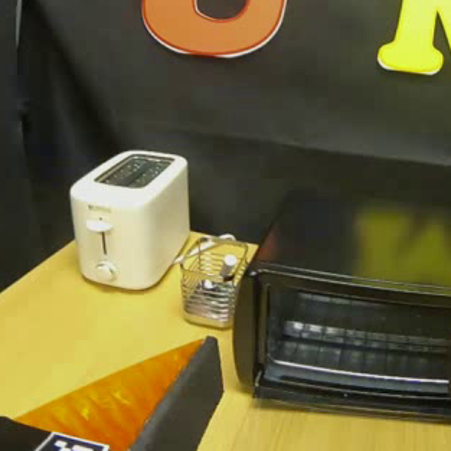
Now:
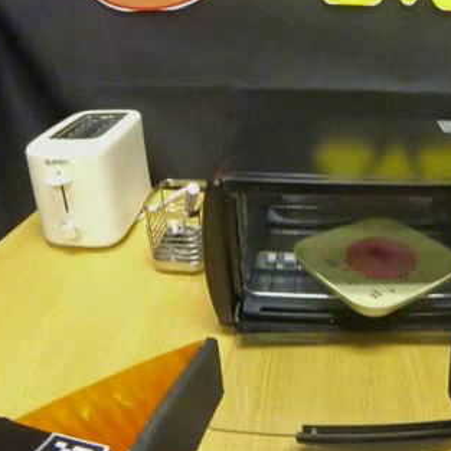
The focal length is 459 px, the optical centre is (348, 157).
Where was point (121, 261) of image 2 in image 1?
[153, 306]
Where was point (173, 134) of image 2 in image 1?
[217, 185]
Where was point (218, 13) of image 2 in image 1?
[273, 65]
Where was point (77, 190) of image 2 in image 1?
[116, 235]
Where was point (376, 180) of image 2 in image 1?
[405, 285]
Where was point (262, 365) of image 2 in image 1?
[273, 426]
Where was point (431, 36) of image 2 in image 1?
out of view
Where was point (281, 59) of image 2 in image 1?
[333, 118]
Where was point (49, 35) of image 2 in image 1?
[104, 66]
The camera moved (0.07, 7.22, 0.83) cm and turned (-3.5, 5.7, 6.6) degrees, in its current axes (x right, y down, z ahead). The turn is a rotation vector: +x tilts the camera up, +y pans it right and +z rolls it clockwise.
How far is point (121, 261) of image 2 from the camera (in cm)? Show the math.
In image 1: (153, 306)
Lens distortion: too large to triangulate
Depth: about 50.7 cm
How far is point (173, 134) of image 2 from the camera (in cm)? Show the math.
In image 1: (217, 185)
Lens distortion: too large to triangulate
Depth: about 75.1 cm
